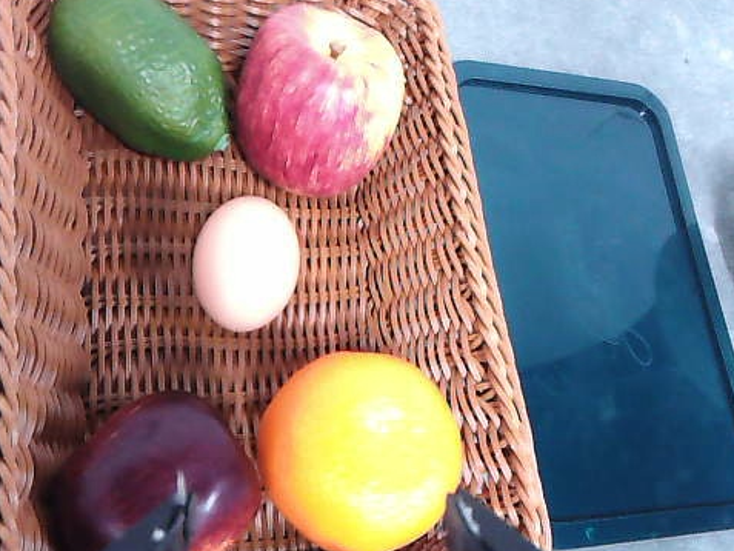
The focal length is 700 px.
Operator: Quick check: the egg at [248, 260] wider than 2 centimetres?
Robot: yes
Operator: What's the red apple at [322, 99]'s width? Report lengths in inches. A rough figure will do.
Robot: 3
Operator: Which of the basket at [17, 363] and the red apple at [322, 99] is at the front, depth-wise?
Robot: basket
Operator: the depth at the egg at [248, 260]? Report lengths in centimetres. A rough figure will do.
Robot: 28
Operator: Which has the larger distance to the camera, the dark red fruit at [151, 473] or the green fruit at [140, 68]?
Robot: green fruit
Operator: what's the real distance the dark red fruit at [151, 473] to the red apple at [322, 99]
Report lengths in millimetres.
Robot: 159
